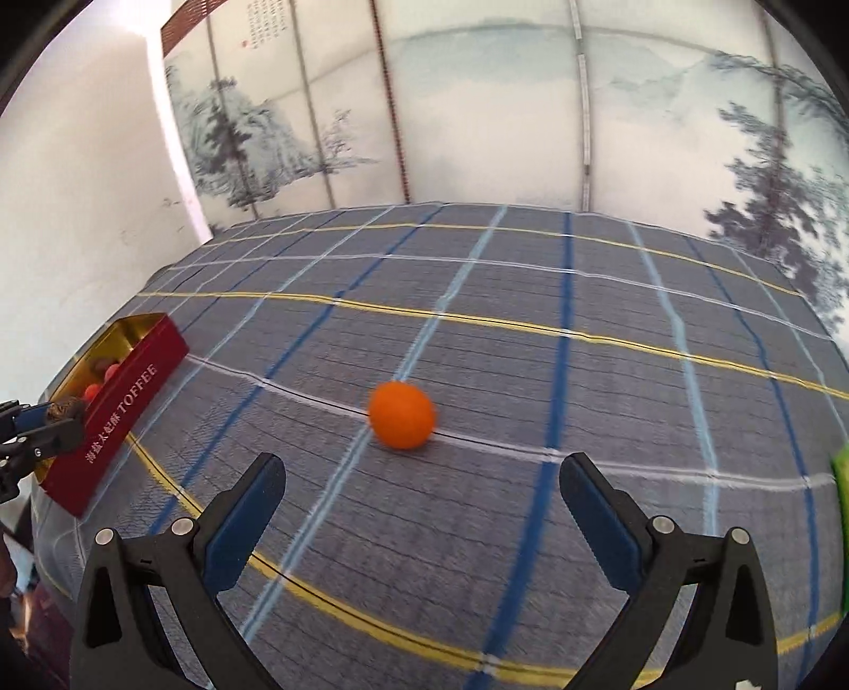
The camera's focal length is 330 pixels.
**Question:** Does a 2 centimetres opening suffice to grasp the orange fruit near (402, 415) across its width?
**Answer:** nope

